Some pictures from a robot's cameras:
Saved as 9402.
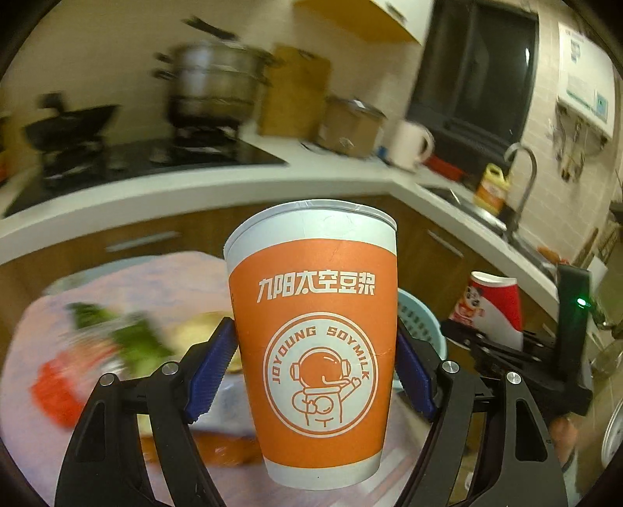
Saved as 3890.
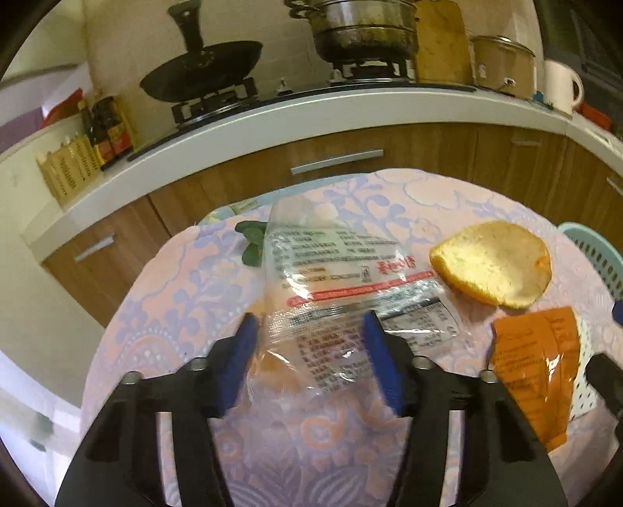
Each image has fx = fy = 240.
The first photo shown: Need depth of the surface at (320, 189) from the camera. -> roughly 57.7 cm
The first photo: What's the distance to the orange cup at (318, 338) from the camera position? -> roughly 7.9 cm
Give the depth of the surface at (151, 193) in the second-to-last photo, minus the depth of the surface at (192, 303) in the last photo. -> 13.1 cm
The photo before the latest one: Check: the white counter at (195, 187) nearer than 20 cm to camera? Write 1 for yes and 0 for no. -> 0
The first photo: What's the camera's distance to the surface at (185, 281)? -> roughly 32.8 cm
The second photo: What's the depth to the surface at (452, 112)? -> roughly 28.9 cm
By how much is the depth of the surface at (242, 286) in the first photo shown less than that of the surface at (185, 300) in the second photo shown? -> 9.7 cm
